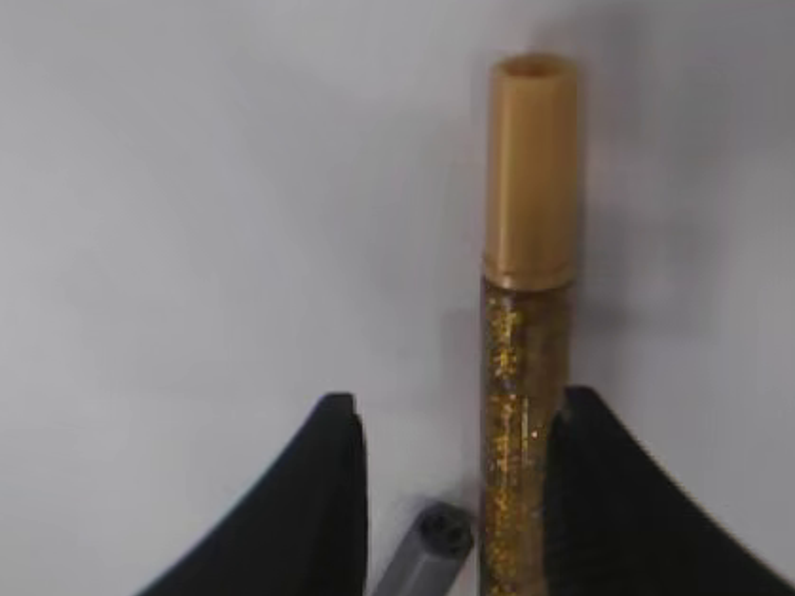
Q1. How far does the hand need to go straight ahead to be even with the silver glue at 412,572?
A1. 1.0 in from the fingertips.

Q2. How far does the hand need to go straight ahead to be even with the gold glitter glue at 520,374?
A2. 0.8 in from the fingertips.

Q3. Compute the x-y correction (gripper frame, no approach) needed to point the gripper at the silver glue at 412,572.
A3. Go 0.3 in left and 2.1 in down.

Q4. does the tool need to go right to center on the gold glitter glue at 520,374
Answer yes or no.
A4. yes

